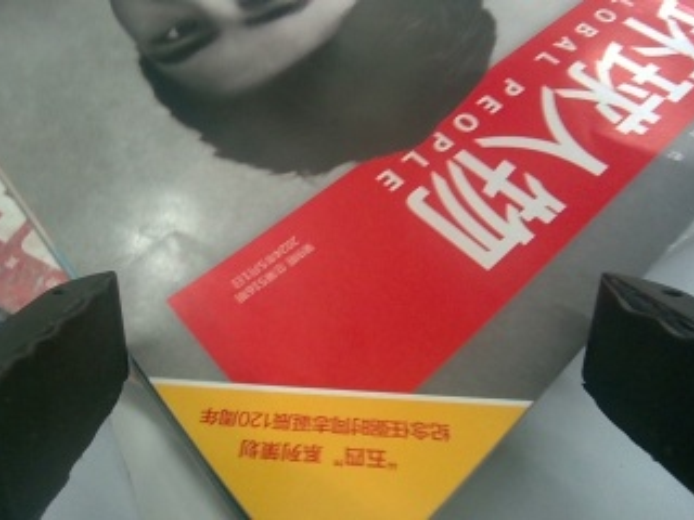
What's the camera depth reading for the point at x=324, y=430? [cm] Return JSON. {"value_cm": 7.4}
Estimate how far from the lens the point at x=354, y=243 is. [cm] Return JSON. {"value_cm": 10.6}
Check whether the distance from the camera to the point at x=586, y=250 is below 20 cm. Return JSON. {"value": true}
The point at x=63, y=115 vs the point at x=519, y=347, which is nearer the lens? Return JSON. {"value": "point at x=519, y=347"}
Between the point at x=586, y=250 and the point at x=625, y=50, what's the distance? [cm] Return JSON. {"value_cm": 7.4}
